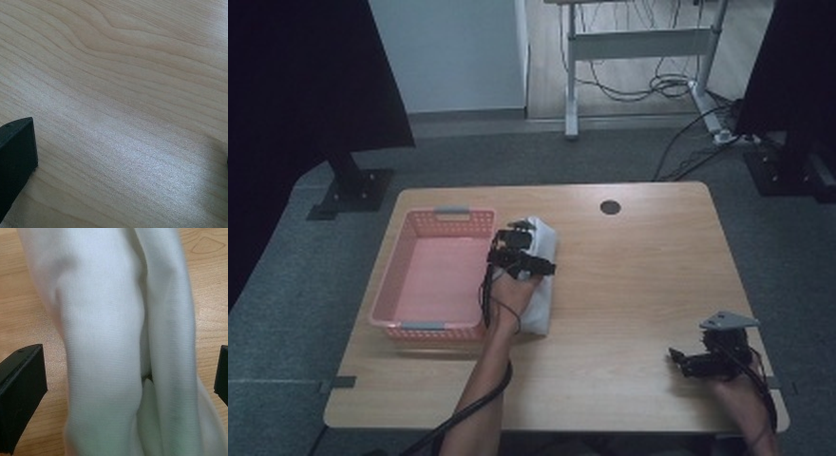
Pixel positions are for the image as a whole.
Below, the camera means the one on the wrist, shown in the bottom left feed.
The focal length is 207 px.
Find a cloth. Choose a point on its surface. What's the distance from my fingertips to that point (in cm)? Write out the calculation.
Where the fingertips would meet: at (130, 356), depth ≈ 11.4 cm
Cloth: at (111, 323), depth ≈ 6.7 cm
Ahead = object depth - fingertip depth = 6.7 - 11.4 = -4.7 cm
Right of the fingertips ≈ -1.0 cm
Down from the fingertips ≈ -1.3 cm
Distance = sqrt(ahead^2 + right^2 + down^2) = sqrt((-4.7)^2 + (-1.0)^2 + (-1.3)^2) = 5.0 cm
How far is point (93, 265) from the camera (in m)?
0.072
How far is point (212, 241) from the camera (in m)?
0.174
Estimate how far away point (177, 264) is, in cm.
6.7
